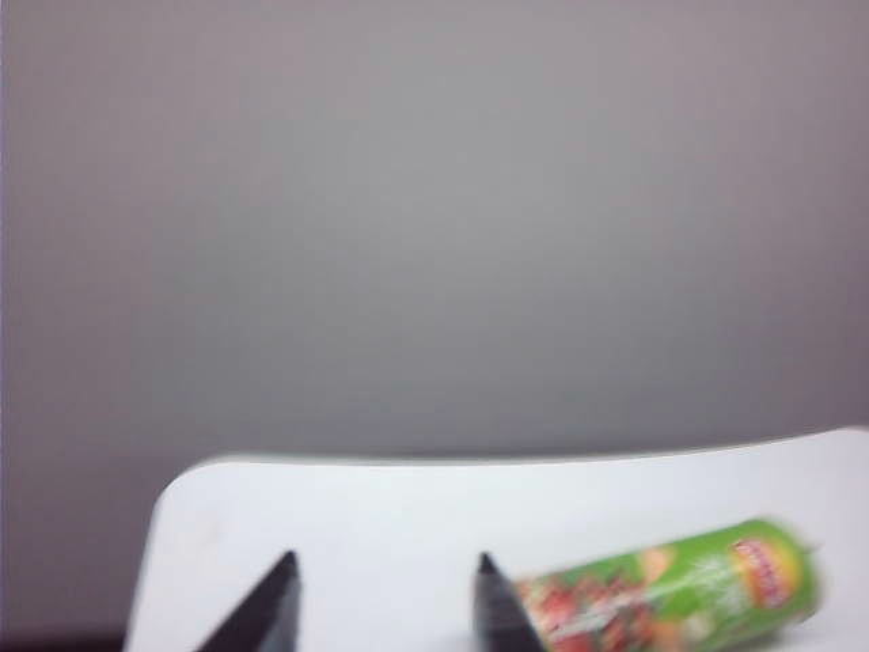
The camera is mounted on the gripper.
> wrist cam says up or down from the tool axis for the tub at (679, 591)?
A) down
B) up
A
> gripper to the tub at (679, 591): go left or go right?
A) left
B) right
B
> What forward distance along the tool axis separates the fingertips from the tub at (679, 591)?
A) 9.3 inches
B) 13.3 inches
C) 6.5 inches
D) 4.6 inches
C
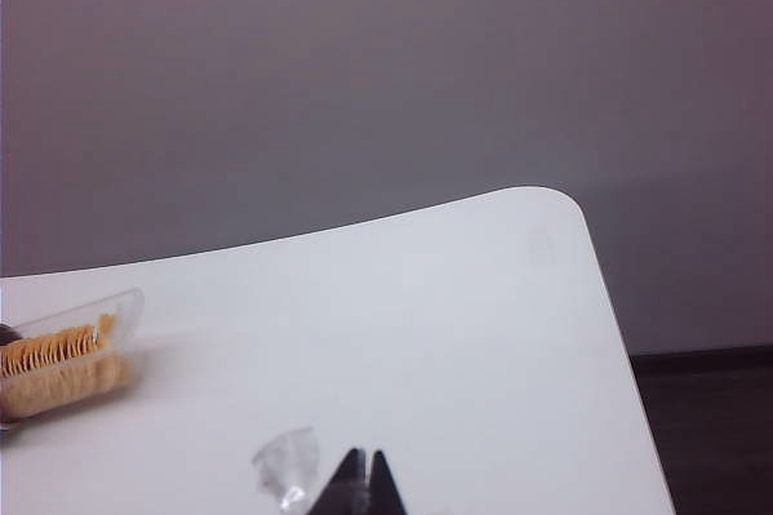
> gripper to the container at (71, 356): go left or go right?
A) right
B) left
B
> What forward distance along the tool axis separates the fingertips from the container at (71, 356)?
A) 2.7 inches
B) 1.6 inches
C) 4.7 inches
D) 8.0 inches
D
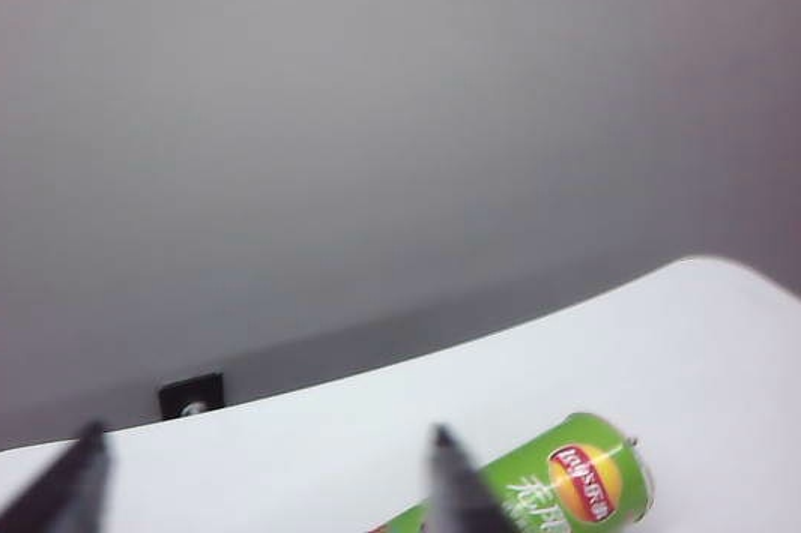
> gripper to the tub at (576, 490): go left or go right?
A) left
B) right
B
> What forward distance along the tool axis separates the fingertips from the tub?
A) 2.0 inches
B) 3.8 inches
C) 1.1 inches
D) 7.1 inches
D
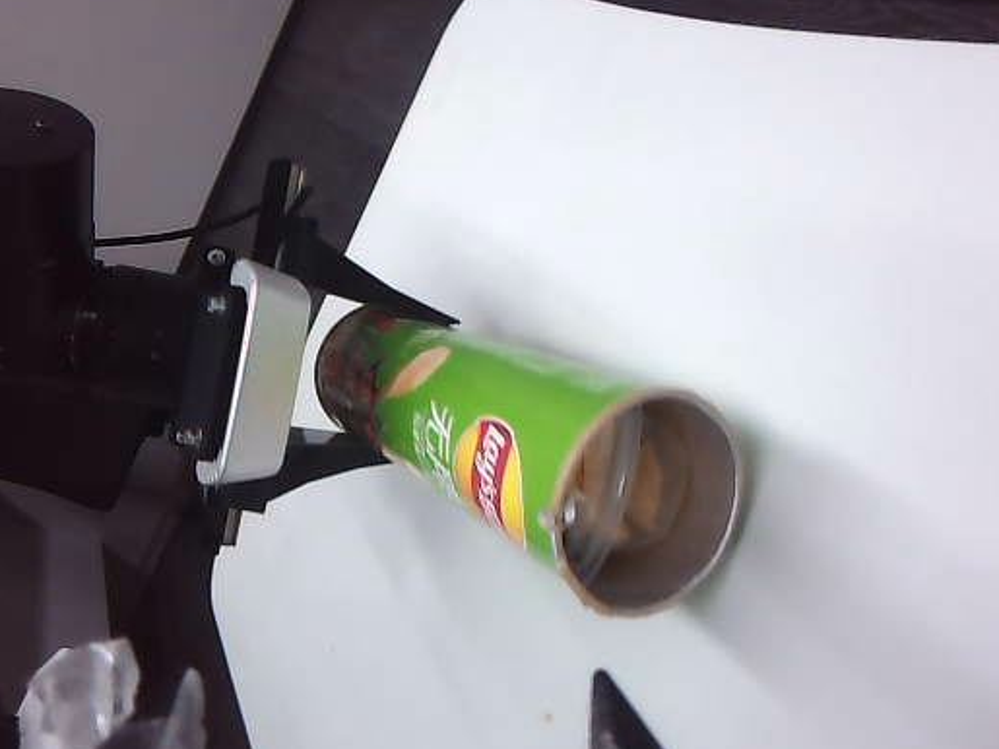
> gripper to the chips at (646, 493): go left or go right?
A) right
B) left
A
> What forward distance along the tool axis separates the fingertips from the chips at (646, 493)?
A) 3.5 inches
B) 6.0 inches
B
